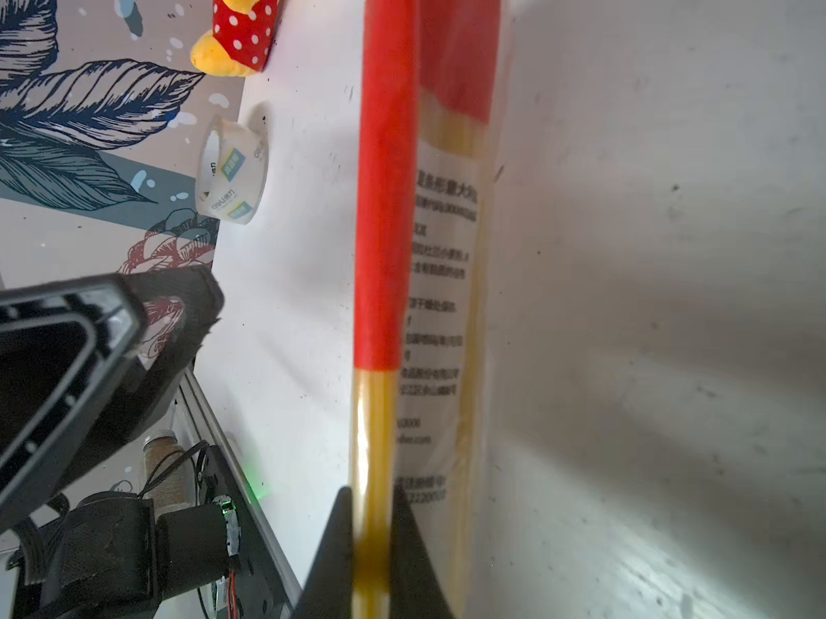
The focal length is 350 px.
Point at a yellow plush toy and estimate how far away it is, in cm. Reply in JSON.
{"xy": [229, 50], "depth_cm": 37.0}
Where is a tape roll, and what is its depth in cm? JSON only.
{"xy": [229, 181], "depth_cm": 36.6}
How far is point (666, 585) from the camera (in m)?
0.11
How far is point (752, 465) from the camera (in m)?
0.10
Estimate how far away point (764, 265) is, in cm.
9.7
